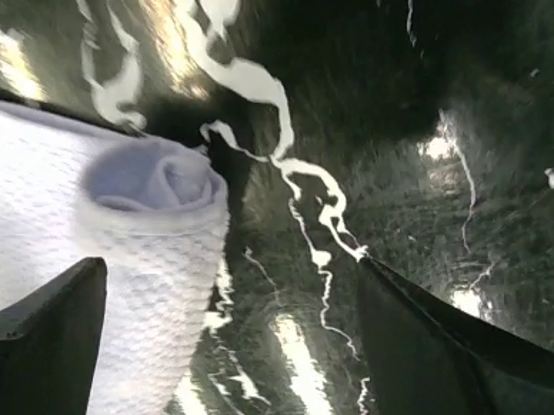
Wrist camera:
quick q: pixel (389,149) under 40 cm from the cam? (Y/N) Y.
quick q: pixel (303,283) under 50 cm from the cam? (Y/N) Y.
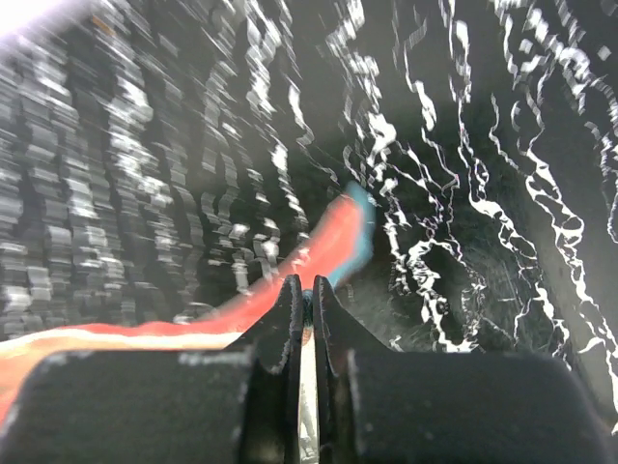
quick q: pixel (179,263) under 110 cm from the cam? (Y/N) Y.
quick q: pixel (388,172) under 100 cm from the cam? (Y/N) Y.
